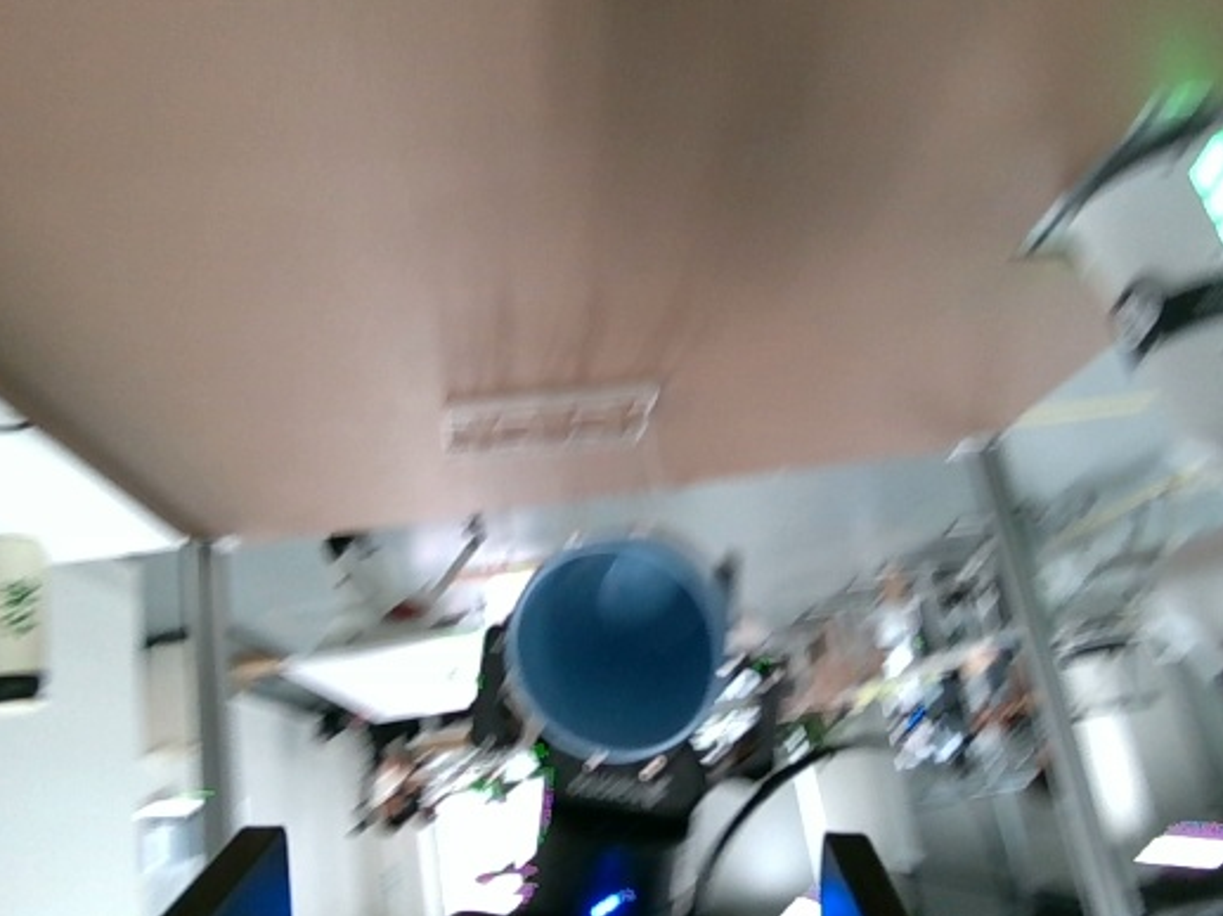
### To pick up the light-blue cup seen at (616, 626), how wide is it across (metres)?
About 0.080 m.

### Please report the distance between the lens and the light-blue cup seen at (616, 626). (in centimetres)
About 36.2 cm.

